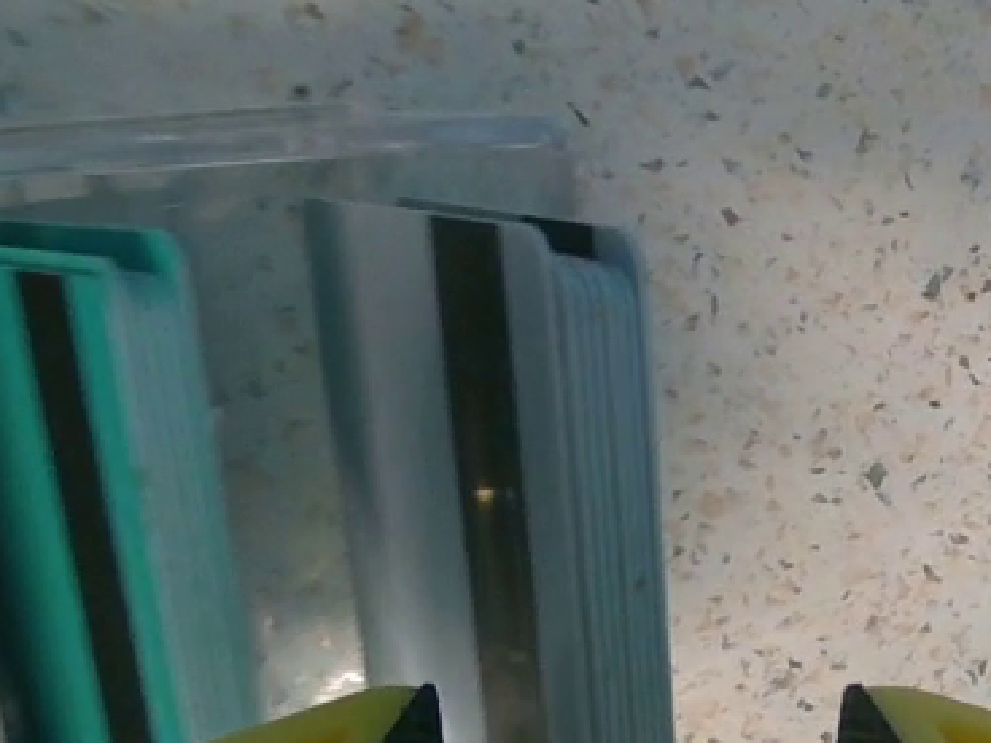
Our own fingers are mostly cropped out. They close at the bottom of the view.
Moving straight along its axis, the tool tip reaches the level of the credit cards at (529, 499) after 1.3 centimetres.
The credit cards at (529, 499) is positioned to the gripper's left.
